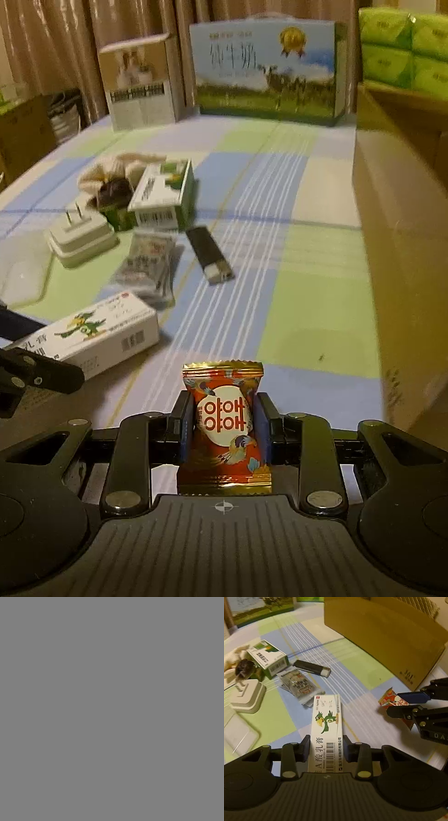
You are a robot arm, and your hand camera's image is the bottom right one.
Please verify whether the lens is less than 47cm from the checked bench at (361, 680). Return a boolean. Answer: True
Would you say the long white ointment box at (326, 728) sits under 10cm away from the camera? Return a boolean. Answer: False
What distance separates the red candy packet at (390, 699) from the camera (cm)? Answer: 17.6cm
Depth comparison between pixel (377, 667) and pixel (233, 710): which is farther? Answer: Pixel (377, 667)
pixel (281, 714) vs pixel (422, 718), which is further away Answer: Pixel (281, 714)
